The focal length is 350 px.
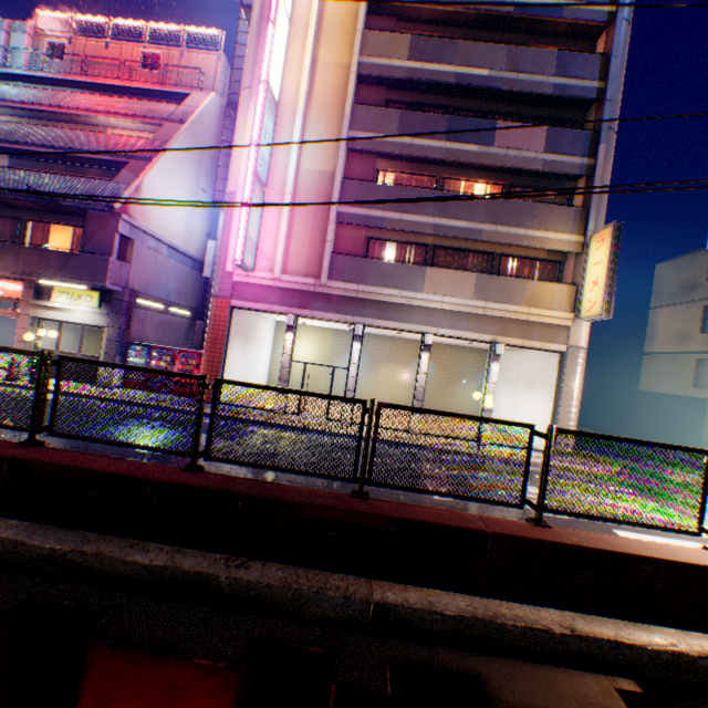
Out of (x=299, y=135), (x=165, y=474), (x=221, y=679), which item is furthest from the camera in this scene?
(x=299, y=135)

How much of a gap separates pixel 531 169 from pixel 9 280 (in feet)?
74.7

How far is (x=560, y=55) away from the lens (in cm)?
1442

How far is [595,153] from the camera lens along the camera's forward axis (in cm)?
1428

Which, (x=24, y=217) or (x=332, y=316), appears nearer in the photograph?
(x=332, y=316)

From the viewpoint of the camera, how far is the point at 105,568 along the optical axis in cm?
399

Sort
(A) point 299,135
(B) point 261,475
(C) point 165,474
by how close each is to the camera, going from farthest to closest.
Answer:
(A) point 299,135, (B) point 261,475, (C) point 165,474

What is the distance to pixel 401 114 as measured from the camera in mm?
14641

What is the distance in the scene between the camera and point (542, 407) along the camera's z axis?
15516 millimetres

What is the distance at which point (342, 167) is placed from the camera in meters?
14.6

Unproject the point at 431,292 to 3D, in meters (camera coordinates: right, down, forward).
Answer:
(3.20, -2.52, 14.51)

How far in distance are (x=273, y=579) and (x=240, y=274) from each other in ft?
42.4

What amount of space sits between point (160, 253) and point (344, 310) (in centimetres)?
994

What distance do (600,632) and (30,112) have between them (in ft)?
99.7

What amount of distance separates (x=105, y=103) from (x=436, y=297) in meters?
21.0

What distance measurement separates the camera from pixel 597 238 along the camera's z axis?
13234mm

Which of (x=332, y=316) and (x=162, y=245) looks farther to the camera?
(x=162, y=245)

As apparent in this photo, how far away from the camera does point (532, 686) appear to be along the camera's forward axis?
3484mm

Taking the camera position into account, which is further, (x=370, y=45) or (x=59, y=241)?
(x=59, y=241)

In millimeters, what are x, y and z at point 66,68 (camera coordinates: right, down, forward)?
(-17752, -17684, 21891)

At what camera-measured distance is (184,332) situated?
20625 millimetres

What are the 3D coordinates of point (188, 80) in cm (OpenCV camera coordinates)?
(-1009, -1670, 2159)

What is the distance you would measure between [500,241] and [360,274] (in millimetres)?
5874
